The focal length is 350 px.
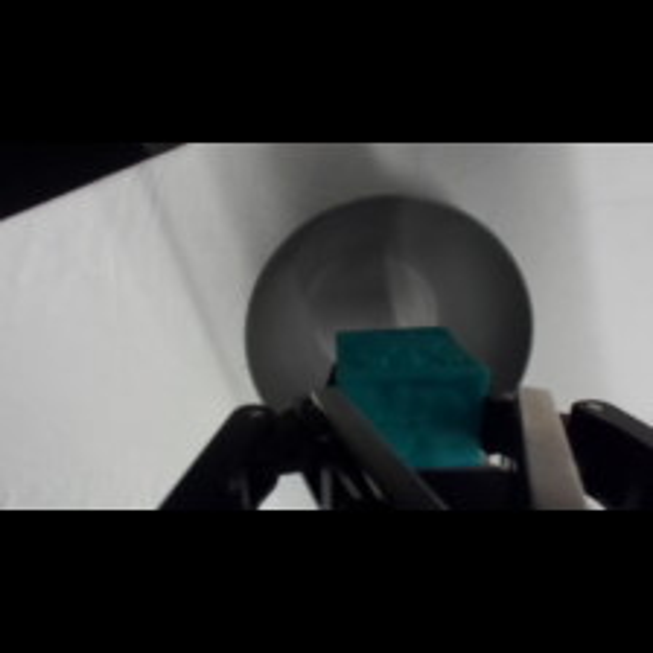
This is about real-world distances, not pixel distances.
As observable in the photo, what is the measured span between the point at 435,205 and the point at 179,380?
229 millimetres

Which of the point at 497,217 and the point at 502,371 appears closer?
the point at 502,371

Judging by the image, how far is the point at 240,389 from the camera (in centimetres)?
28.6

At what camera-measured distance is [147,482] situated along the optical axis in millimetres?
309

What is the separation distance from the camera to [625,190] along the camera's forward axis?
24.3 centimetres

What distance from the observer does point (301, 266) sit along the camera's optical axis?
24.2 centimetres

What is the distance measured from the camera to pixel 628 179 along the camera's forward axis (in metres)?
0.242

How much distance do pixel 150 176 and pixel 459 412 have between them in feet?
0.832

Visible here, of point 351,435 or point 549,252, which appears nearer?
point 351,435

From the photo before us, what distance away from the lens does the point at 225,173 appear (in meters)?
0.248

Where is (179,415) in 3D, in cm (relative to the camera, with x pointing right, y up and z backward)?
(-12.3, -7.0, -29.3)

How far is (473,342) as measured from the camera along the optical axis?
24.9 cm

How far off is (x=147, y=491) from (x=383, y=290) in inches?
10.58

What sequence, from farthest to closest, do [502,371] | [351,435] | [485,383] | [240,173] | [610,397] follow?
[610,397] → [240,173] → [502,371] → [485,383] → [351,435]

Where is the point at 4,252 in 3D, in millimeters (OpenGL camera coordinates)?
(-243, 59, -265)

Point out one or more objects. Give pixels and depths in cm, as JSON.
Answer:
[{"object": "blue cube", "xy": [412, 395], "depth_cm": 12.3}, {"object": "grey bowl", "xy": [313, 284], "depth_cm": 26.0}]

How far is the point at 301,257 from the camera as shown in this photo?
23.5 cm

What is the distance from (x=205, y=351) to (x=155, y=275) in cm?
6.8
